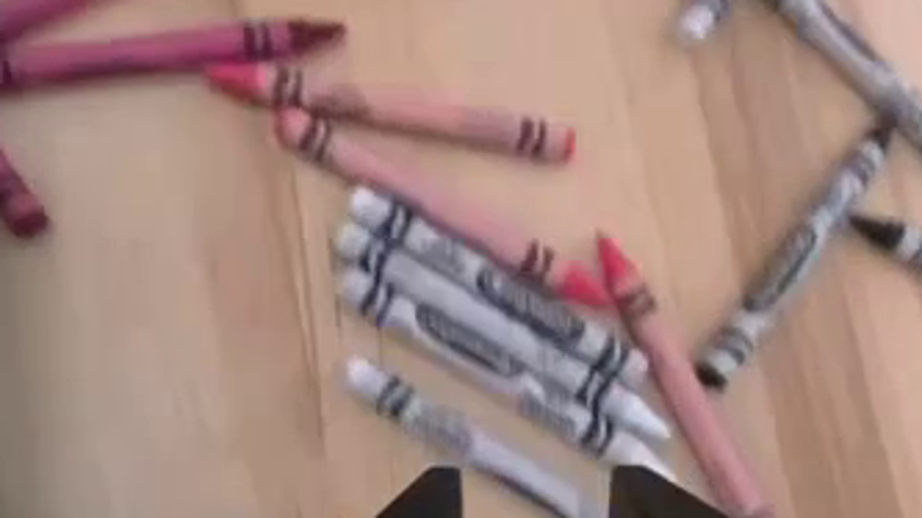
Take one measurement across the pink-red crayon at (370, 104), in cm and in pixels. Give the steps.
True size ≈ 9.1 cm
Edges: (208, 72), (574, 146)
Apparent size = √((574 − 208)² + (146 − 72)²) = 373 px
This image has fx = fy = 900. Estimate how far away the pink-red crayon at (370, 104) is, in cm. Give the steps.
Depth = focal length × true size ÷ apparent size = 900 × 9.1 ÷ 373 = 22.0 cm
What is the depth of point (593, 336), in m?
0.214
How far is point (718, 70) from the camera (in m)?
0.239
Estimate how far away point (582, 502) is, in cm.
20.9
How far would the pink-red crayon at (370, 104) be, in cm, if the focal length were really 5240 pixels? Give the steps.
Depth = focal length × true size ÷ apparent size = 5240 × 9.1 ÷ 373 = 127.8 cm
